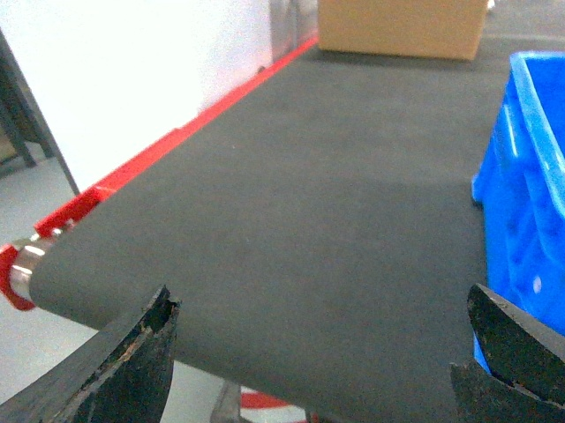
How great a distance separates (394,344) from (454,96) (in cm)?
77.1

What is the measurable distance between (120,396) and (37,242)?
0.487 meters

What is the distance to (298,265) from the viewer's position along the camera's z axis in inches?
16.37

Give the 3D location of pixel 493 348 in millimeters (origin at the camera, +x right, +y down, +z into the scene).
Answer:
(52, 33, 91)

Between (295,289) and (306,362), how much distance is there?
0.085 m

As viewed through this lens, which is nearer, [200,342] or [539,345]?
[539,345]

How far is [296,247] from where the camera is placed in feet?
1.445

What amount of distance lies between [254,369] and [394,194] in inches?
12.81

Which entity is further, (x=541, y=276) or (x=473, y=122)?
(x=473, y=122)

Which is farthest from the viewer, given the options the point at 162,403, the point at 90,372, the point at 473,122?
the point at 473,122

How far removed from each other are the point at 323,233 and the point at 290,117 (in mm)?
394

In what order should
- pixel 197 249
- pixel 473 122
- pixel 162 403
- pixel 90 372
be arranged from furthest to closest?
pixel 473 122 → pixel 197 249 → pixel 162 403 → pixel 90 372

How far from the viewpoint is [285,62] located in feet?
3.964

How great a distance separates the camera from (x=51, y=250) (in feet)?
1.460

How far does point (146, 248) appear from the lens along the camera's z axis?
0.446m

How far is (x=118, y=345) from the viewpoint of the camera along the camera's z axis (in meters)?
0.074

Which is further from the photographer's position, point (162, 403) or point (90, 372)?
point (162, 403)

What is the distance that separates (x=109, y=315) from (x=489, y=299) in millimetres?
383

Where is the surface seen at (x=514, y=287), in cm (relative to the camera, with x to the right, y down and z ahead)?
(17.3, 5.3, 27.5)

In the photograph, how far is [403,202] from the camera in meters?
0.509

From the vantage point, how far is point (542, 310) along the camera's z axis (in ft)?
0.769

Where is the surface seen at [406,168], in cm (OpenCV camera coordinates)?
(19.0, -8.4, 58.6)

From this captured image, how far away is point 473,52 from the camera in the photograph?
1112 millimetres
